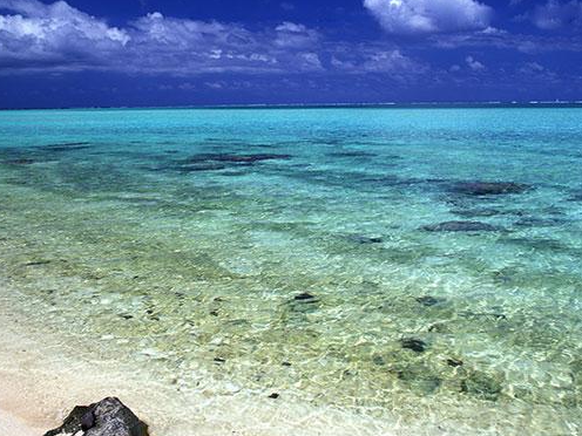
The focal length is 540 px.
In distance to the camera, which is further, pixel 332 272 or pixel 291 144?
pixel 291 144

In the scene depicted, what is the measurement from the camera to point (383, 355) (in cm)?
649

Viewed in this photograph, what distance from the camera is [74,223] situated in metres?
13.5

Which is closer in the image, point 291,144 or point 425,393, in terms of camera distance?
point 425,393

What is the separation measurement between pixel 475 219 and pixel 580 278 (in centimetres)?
445

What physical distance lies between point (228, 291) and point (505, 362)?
431 cm

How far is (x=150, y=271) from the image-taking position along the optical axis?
9.63m

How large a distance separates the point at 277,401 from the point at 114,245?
6912mm

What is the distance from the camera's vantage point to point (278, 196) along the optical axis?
17215 millimetres

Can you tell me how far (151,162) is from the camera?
2766cm

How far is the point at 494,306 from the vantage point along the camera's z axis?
794cm

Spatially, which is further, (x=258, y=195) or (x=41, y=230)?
(x=258, y=195)

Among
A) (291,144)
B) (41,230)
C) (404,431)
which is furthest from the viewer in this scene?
(291,144)

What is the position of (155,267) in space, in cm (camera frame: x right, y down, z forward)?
(-242, 90, 985)

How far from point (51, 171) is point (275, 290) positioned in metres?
18.6

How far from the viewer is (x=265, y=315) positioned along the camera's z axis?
7725 millimetres

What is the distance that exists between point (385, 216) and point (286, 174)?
352 inches

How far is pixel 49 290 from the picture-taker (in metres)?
8.66

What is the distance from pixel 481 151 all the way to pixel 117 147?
23.9 m

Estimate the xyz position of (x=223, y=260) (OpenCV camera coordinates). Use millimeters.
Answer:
(-1267, 812, 10325)

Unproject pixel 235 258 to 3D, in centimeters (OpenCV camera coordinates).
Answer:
(-106, 78, 1048)

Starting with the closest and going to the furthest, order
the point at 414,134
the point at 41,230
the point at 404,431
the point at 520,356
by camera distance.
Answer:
the point at 404,431 < the point at 520,356 < the point at 41,230 < the point at 414,134

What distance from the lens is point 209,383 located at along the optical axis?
5.85 m
